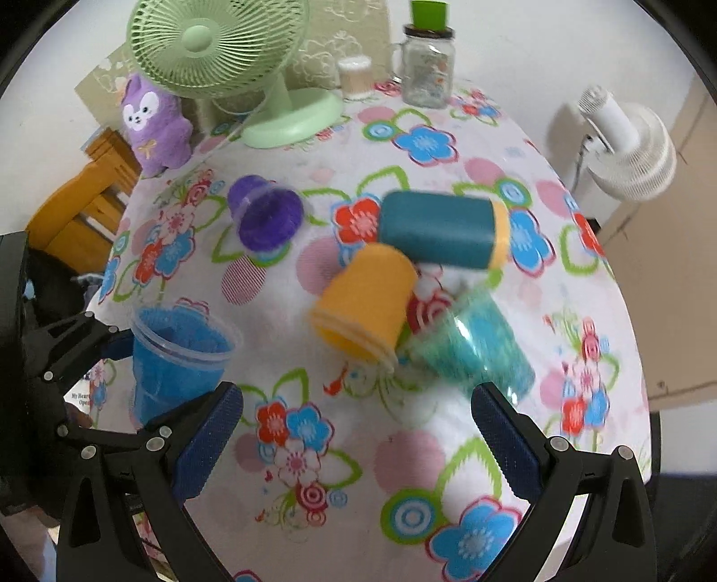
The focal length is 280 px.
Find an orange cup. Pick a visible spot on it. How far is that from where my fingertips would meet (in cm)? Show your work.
Where the fingertips would meet: pixel (358, 382), depth: about 12.9 cm
Orange cup: pixel (365, 300), depth: about 17.4 cm
Ahead = object depth - fingertip depth = 17.4 - 12.9 = 4.5 cm
Right of the fingertips: about 0.5 cm
Down from the fingertips: about -4.0 cm
Total distance = sqrt(ahead^2 + right^2 + down^2) = sqrt(4.5^2 + 0.5^2 + (-4.0)^2) = 6.0 cm
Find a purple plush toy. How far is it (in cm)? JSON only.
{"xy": [152, 125], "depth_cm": 28.9}
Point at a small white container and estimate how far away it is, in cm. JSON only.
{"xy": [356, 78], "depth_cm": 33.1}
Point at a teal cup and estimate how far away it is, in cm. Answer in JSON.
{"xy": [474, 349], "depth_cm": 15.6}
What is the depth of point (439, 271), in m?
0.24
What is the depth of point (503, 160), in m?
0.29
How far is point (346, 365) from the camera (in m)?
0.23
